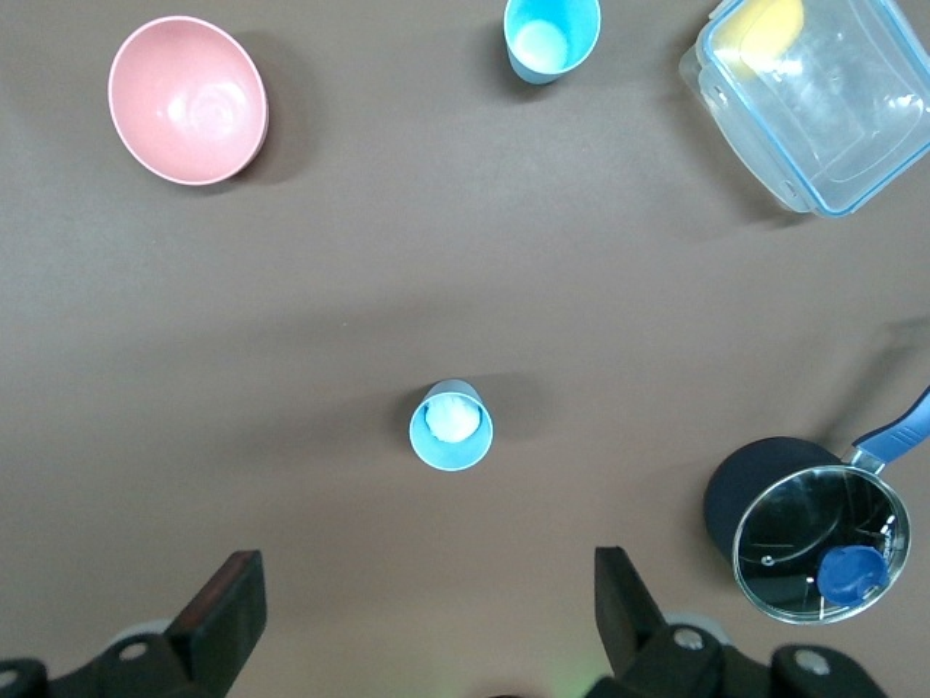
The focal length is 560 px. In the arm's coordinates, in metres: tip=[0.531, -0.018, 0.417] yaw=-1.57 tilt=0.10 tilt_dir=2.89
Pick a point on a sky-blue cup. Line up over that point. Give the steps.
Sky-blue cup: at (441, 454)
Where the gripper would land: (464, 320)
Error right in the picture ≈ -0.023 m
Error up in the picture ≈ -0.125 m
Picture right, in the arm's axes = (cos(yaw), sin(yaw)) = (cos(-1.57), sin(-1.57)) = (0.001, -1.000)
Picture up, in the arm's axes = (-sin(yaw), cos(yaw)) = (1.000, 0.001)
Move = error right · picture right + error up · picture up = -0.023 · (0.001, -1.000) + (-0.125) · (1.000, 0.001) = (-0.125, 0.023) m
New position = tip + move = (0.531, -0.018) + (-0.125, 0.023) = (0.406, 0.005) m
Length of the move = √((-0.125)² + 0.023²) = 0.127 m
Lined up before the move (within 0.02 m)? 0.127 ≥ 0.02, so no
